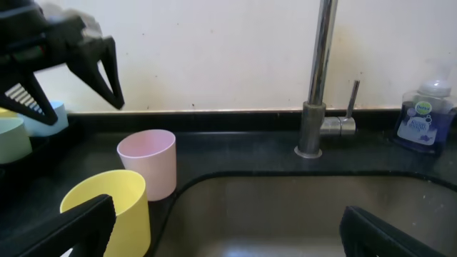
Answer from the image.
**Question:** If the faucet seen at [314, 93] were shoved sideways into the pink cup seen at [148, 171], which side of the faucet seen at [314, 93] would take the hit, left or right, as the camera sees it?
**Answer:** left

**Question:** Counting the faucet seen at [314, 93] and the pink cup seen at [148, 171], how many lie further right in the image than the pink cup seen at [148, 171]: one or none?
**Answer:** one

